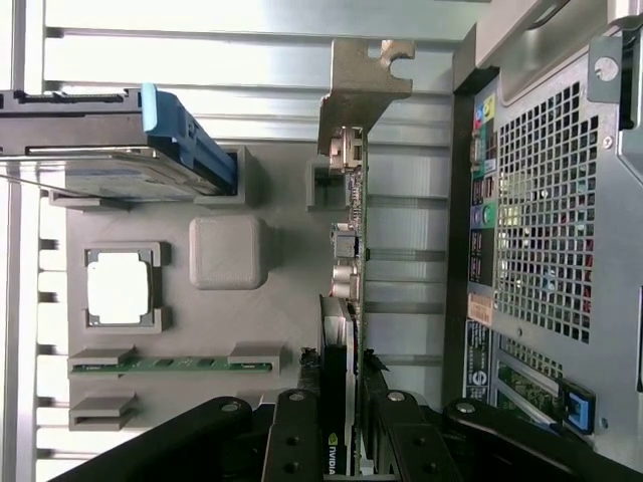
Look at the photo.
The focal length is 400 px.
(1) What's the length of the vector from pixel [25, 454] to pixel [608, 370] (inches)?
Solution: About 15.1 in apart.
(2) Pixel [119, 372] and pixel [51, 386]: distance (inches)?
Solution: 3.2 in or so.
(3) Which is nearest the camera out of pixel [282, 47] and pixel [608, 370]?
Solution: Pixel [608, 370] is closer to the camera.
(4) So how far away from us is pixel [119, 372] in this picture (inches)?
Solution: Around 10.3 in.
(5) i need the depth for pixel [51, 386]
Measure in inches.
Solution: Estimated at 11.7 in.
